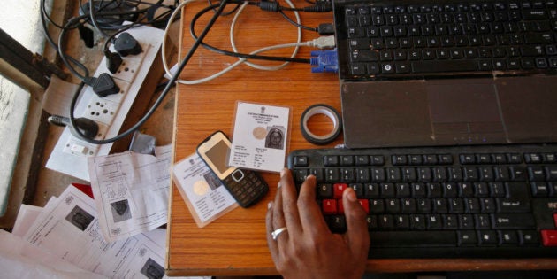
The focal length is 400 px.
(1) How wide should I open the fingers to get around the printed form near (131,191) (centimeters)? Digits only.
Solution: 13.6
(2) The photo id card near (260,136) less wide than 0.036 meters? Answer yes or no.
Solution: No.
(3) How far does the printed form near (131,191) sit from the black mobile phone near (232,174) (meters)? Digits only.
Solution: 0.219
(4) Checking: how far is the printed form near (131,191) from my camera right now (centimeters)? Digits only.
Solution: 64.0
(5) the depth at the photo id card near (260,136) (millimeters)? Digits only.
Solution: 534
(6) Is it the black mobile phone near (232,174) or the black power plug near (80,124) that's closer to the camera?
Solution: black mobile phone
